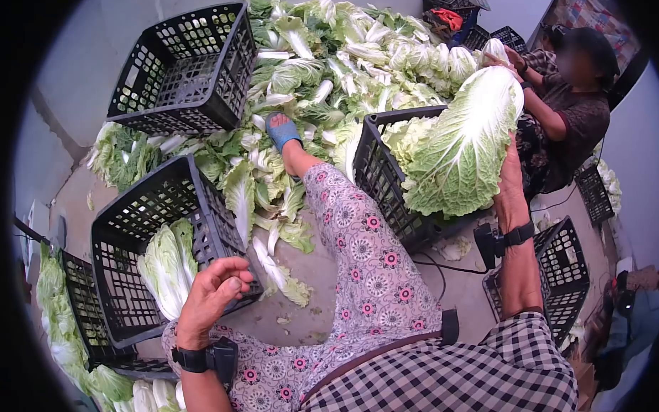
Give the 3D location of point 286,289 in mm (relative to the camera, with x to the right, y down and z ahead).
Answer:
(-126, 234, 582)

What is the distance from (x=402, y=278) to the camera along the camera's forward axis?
33.5cm

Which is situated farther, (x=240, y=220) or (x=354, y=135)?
(x=354, y=135)

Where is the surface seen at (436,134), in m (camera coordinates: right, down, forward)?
(0.151, -0.104, 0.275)

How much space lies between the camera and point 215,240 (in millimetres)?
368

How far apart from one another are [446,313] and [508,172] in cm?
27.9

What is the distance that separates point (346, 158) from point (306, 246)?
31.9 centimetres

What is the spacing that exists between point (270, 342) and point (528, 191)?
109.2cm

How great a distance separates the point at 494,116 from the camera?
22.9 centimetres

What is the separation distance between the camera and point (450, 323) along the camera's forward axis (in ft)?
1.027

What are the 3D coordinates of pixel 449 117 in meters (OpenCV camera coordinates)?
(0.175, -0.133, 0.271)

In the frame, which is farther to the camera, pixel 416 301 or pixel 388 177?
pixel 388 177

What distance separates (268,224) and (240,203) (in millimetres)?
107

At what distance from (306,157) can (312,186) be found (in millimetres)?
146

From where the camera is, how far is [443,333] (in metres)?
0.298

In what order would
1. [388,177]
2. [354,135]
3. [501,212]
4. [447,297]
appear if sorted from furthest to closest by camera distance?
[354,135] > [447,297] > [388,177] > [501,212]

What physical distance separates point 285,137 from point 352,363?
0.598 m

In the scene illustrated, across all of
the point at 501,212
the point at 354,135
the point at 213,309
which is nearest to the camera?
the point at 213,309

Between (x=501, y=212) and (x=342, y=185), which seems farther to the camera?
(x=342, y=185)

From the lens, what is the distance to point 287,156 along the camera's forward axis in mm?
629

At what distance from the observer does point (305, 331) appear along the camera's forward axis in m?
0.553

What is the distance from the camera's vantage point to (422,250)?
65.5 cm

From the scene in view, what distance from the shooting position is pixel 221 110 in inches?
19.57
